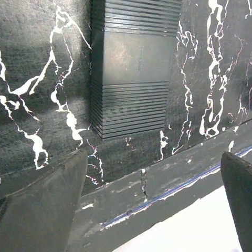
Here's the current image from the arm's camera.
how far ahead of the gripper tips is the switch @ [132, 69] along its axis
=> around 7.1 cm
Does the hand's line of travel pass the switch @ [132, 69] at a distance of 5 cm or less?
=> yes
